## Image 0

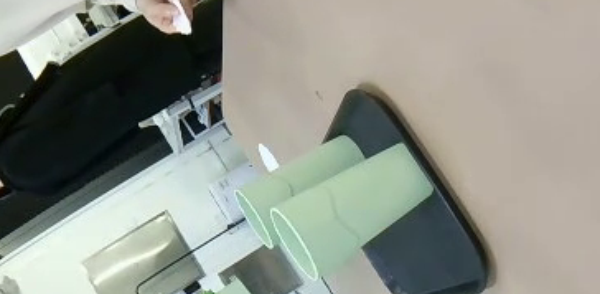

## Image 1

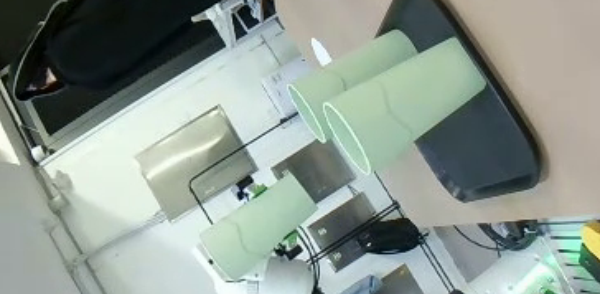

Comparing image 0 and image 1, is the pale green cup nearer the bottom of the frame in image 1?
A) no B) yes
A
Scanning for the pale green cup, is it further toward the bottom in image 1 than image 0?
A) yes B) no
B
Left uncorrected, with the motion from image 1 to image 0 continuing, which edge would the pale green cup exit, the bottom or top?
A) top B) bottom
B
